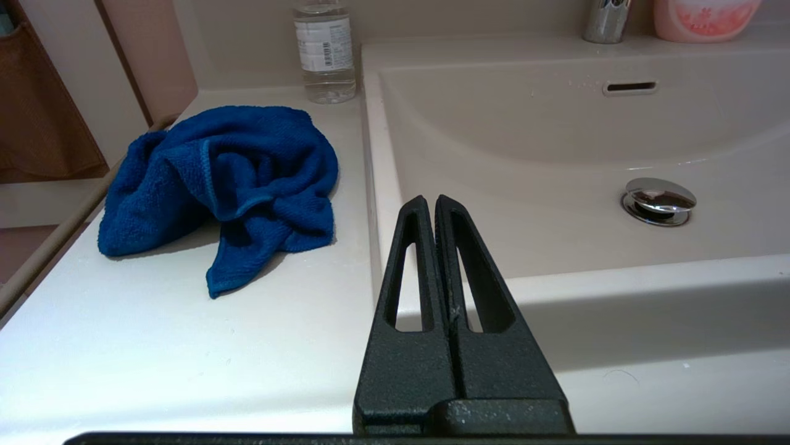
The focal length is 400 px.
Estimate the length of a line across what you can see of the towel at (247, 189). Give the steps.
Actual size ≈ 17.5 cm
Edges: (98, 247), (336, 156)
Size in pixels = √((336 − 98)² + (247 − 156)²) = 255 px
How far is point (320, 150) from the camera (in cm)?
30.8
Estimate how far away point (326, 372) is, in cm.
19.7
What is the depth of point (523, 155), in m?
0.478
